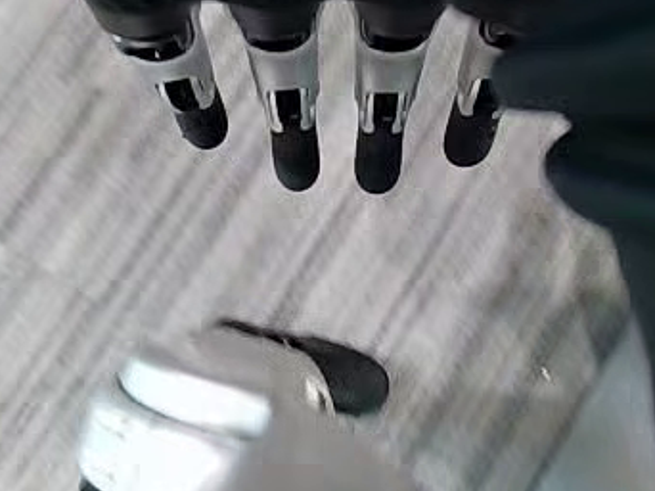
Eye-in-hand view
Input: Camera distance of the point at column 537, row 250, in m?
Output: 0.582 m
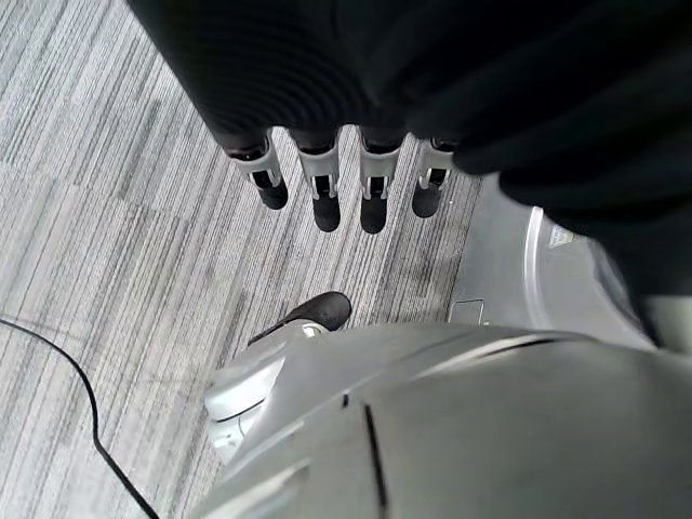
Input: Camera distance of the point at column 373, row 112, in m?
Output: 0.083 m
